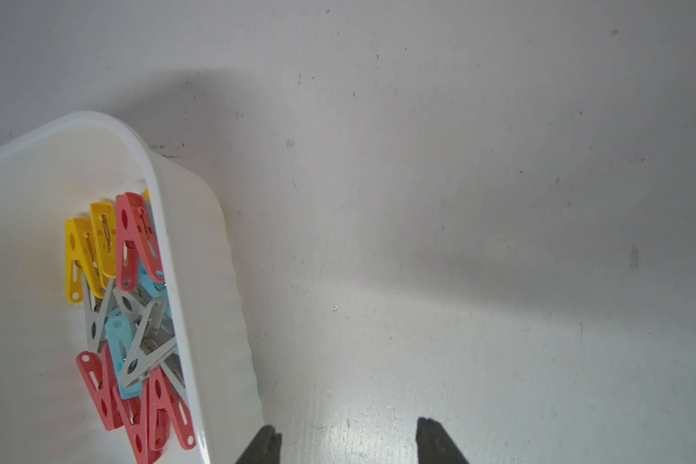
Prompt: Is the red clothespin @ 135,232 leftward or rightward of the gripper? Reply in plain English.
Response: I'd say left.

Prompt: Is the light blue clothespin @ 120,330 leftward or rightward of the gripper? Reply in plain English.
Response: I'd say left.

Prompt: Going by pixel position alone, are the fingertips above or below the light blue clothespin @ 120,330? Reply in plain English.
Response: In the photo, the fingertips are below the light blue clothespin @ 120,330.

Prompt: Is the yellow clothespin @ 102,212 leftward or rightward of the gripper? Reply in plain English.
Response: I'd say left.

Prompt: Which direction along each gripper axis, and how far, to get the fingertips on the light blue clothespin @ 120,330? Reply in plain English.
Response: Go 12.5 cm left, 3.6 cm down and 8.7 cm forward.

